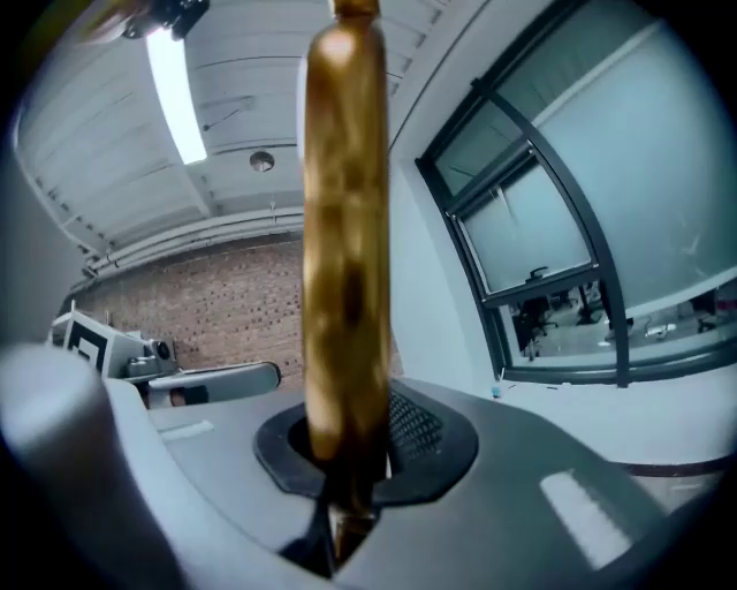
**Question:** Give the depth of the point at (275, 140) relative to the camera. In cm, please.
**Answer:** about 112.2 cm

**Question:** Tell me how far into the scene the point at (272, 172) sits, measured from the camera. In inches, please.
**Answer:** about 57.0 in

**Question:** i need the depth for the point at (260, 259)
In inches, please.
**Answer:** about 71.5 in

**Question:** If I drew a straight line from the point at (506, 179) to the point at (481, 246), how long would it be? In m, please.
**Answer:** about 0.523 m

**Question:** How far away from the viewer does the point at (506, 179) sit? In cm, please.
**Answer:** about 87.1 cm

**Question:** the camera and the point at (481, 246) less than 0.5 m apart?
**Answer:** no

